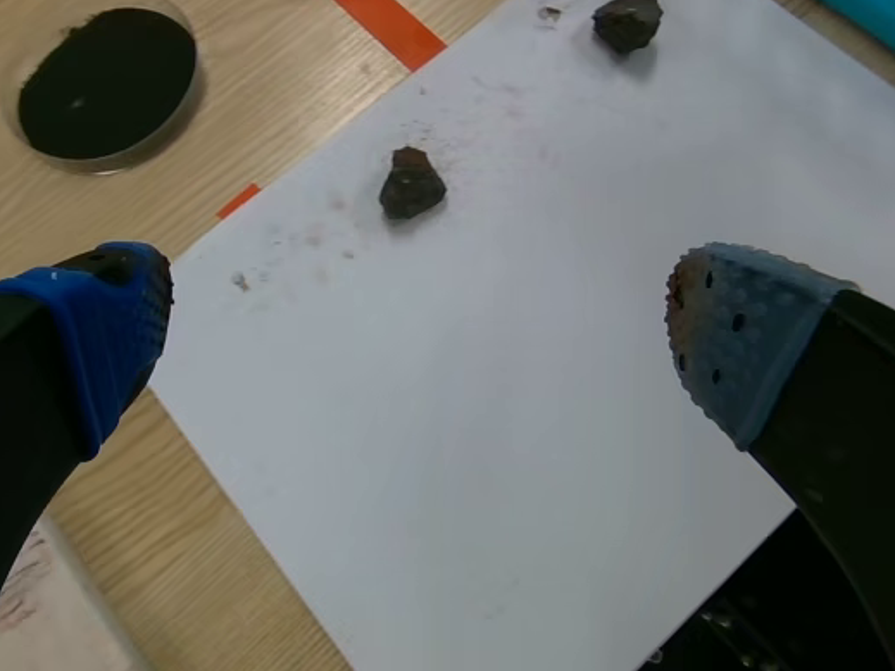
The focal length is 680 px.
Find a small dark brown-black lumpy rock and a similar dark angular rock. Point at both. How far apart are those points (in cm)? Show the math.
Small dark brown-black lumpy rock: pixel (409, 183), depth ≈ 25.6 cm
Similar dark angular rock: pixel (628, 21), depth ≈ 27.2 cm
Gap in the image plane ≈ 11.2 cm
Depth gap = 27.2 - 25.6 = 1.6 cm
Total distance = √(gap in the image plane² + depth gap²) = √(11.2² + 1.6²) = 11.3 cm
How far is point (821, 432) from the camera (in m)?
0.084
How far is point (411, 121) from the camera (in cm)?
28.3
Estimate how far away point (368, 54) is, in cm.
29.7
